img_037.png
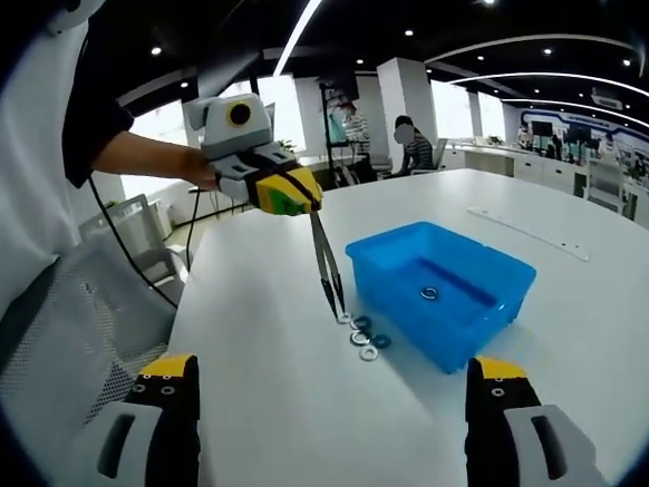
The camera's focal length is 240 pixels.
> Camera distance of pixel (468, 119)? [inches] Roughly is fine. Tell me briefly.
It's 174 inches away.
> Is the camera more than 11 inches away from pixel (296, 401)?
No.
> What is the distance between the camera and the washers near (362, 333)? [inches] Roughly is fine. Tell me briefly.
The washers near (362, 333) sits about 8 inches away.
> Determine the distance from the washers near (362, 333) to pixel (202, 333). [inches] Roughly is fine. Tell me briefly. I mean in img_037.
I'd say 7 inches.
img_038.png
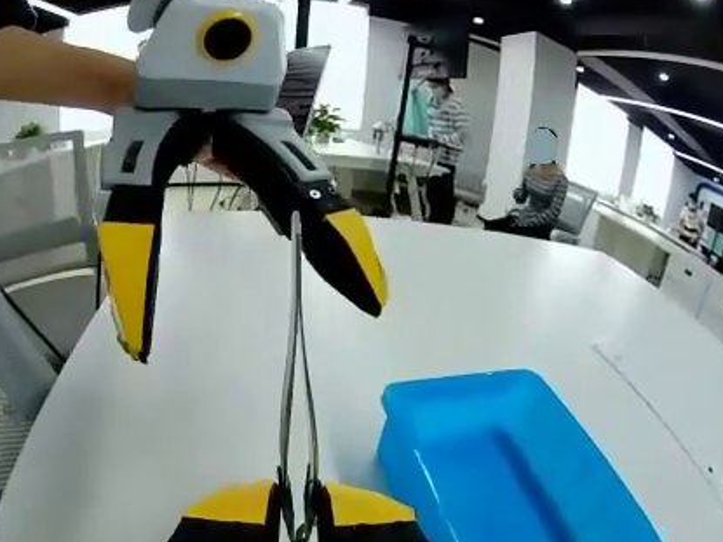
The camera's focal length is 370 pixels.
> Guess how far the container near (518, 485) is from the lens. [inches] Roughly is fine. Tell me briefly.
I'd estimate 8 inches.
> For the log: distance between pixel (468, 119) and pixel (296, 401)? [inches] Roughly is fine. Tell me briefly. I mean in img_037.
Around 253 inches.
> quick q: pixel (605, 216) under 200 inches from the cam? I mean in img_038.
Yes.
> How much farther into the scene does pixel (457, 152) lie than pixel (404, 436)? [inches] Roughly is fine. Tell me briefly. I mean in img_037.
Pixel (457, 152) is farther by 95 inches.
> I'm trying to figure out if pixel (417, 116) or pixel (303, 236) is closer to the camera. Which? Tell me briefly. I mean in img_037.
Pixel (303, 236), by the look of it.
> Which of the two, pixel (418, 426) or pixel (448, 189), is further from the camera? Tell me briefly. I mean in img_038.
Pixel (448, 189) is further away.
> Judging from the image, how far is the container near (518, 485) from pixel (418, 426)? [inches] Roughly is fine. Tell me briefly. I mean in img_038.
About 3 inches.
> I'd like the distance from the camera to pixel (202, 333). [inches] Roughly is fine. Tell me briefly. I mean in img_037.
Looks like 9 inches.
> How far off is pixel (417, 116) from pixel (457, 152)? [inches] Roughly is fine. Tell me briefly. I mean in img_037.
roughly 60 inches
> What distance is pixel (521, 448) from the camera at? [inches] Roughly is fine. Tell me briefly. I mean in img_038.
It's about 9 inches away.
